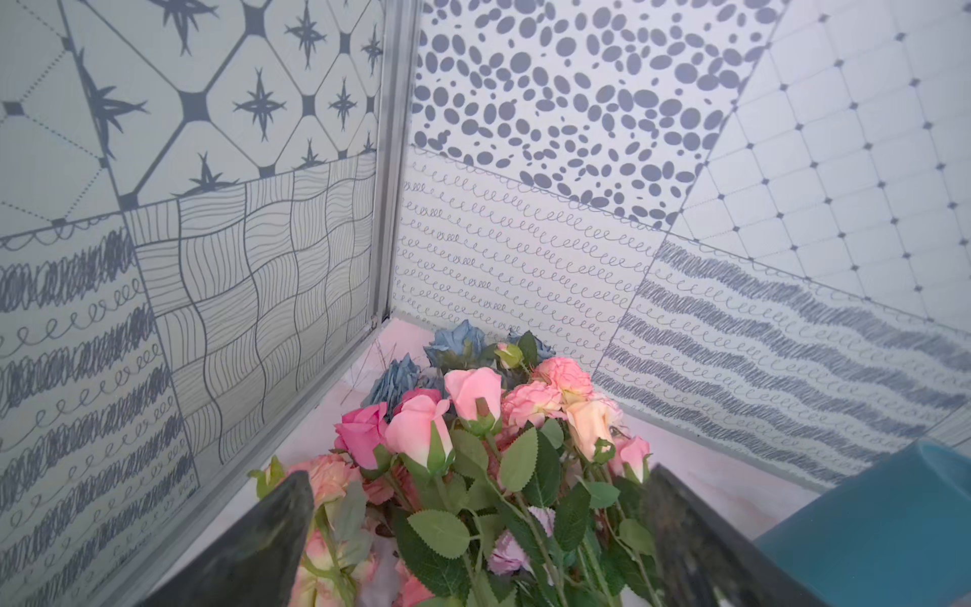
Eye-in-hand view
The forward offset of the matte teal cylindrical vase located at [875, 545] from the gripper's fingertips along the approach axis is 10 centimetres.
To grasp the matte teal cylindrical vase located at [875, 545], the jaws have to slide right.
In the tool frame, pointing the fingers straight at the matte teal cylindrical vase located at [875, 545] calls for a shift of 32 centimetres right and 21 centimetres down.
